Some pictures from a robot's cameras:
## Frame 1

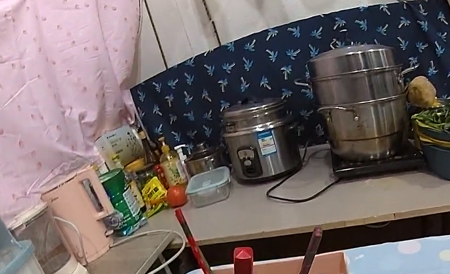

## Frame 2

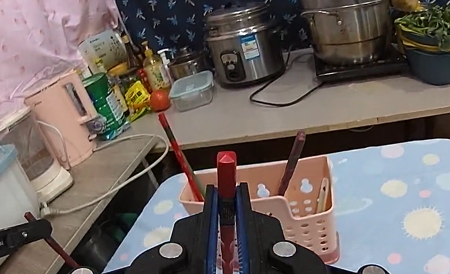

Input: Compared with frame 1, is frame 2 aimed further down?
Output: Yes.
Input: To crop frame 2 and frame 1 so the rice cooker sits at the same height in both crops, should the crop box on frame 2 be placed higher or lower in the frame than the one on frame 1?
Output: Higher.
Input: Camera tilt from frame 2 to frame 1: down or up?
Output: Up.
